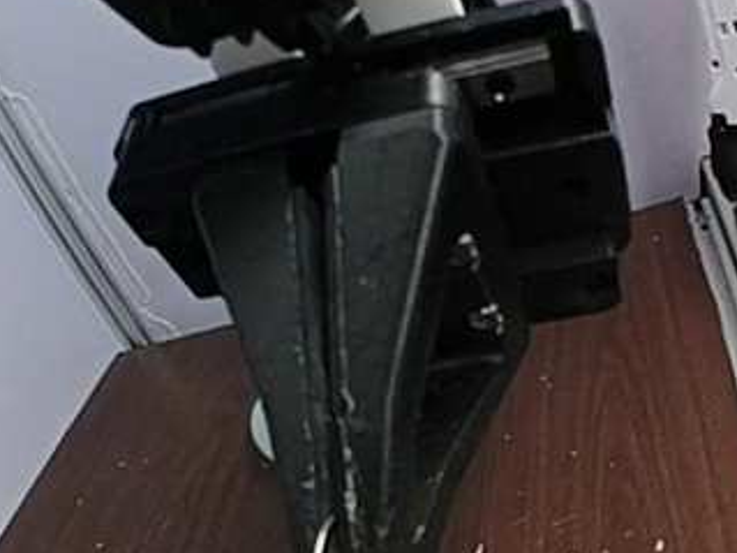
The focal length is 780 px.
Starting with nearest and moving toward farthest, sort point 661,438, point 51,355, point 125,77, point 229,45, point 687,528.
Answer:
point 229,45, point 687,528, point 661,438, point 125,77, point 51,355

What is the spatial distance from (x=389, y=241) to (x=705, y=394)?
1.481 ft

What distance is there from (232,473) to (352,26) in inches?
22.78

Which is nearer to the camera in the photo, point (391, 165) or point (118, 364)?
point (391, 165)

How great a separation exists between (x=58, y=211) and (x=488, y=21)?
886mm

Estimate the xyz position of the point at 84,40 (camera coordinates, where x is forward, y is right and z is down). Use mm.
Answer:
(799, -318, -259)

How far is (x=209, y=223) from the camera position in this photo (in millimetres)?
132

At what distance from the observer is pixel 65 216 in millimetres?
923

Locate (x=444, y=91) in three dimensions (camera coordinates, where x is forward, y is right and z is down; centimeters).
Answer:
(12.4, 1.3, -3.0)

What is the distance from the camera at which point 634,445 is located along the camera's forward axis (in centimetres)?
49.2

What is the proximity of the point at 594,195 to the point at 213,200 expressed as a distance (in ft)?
0.241

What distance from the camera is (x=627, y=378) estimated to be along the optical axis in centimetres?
54.9

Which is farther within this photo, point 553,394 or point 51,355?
point 51,355

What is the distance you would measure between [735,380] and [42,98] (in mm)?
788

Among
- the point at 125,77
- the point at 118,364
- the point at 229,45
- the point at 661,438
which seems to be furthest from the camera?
the point at 118,364

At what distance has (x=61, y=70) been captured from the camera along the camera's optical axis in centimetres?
82.7

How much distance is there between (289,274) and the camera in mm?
122

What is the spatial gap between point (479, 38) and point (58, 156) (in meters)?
0.865

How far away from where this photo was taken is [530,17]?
0.130 metres

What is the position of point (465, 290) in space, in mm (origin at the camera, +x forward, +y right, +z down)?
(137, 17, 2)

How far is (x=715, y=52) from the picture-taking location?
44.8 centimetres

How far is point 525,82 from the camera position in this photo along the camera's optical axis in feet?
0.441

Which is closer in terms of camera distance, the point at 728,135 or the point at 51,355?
the point at 728,135
